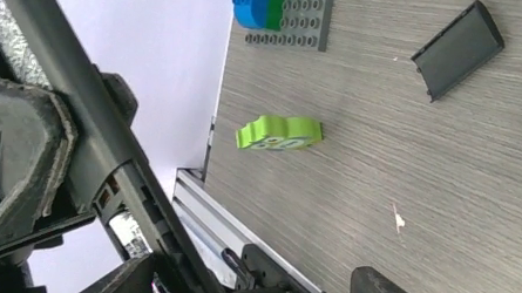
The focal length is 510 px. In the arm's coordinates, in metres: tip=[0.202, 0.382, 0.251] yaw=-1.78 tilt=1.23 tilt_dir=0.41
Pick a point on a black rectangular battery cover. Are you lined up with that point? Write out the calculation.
Black rectangular battery cover: pixel (469, 42)
Going straight down, the gripper lands at: (249, 274)
Gap right in the image ≈ -0.085 m, after correcting for the viewing angle (in raw pixels, the point is right of the landing spot)
Gap up in the image ≈ 0.133 m
Image right, in the arm's axes = (cos(yaw), sin(yaw)) = (cos(-1.78), sin(-1.78)) = (-0.208, -0.978)
Image up, in the arm's axes = (-sin(yaw), cos(yaw)) = (0.978, -0.208)
Move = gap right × image right + gap up × image up = -0.085 × (-0.208, -0.978) + 0.133 × (0.978, -0.208) = (0.148, 0.055) m
Target = tip + move = (0.202, 0.382) + (0.148, 0.055) = (0.350, 0.437) m
Distance to move = √(0.148² + 0.055²) = 0.158 m
Lined up (within 0.02 m)? 0.158 ≥ 0.02, so no
